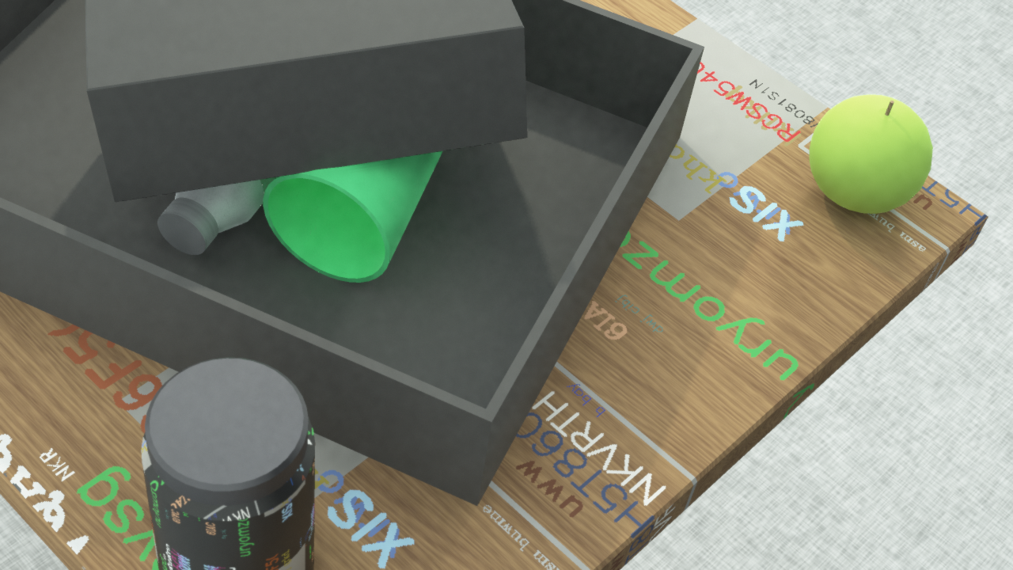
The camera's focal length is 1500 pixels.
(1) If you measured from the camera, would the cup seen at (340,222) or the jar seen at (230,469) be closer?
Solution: jar
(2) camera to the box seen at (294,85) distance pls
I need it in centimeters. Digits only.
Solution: 74.4
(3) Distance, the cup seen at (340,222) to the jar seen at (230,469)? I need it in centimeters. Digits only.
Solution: 27.0
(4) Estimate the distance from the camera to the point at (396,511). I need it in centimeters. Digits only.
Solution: 74.4
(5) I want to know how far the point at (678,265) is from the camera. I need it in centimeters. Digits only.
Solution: 86.6
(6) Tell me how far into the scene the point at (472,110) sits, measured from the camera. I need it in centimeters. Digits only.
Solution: 77.6
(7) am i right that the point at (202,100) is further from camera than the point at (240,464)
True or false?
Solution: True
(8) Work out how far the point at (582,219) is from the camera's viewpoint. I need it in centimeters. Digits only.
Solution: 87.7
